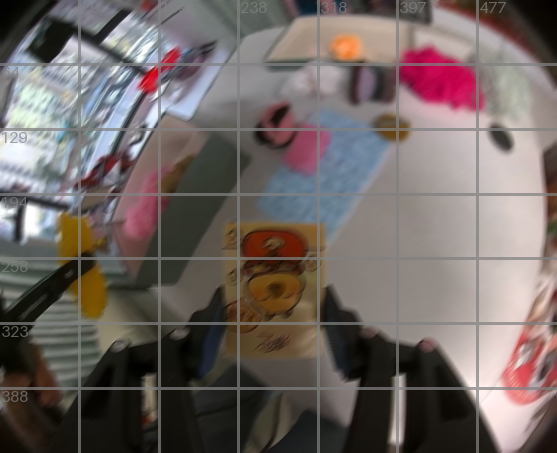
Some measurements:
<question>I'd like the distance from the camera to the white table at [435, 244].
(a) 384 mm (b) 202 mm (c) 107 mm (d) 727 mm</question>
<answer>(b)</answer>
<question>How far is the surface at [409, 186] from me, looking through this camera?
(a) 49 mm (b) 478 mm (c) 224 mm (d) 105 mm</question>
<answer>(c)</answer>
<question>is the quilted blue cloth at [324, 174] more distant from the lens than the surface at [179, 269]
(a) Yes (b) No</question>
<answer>(b)</answer>
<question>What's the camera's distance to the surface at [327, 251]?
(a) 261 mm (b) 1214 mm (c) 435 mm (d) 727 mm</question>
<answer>(a)</answer>
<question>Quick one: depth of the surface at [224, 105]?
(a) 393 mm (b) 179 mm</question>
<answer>(a)</answer>
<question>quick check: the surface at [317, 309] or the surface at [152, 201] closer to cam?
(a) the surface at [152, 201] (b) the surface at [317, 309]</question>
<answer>(b)</answer>
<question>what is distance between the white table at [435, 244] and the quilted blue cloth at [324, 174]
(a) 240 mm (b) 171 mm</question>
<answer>(b)</answer>
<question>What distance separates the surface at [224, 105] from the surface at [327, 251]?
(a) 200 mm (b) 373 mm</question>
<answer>(b)</answer>
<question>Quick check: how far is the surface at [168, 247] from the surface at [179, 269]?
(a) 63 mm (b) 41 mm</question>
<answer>(a)</answer>
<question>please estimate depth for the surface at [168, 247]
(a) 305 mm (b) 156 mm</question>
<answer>(a)</answer>
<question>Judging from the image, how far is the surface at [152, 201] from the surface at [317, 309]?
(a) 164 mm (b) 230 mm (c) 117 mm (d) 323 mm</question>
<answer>(d)</answer>
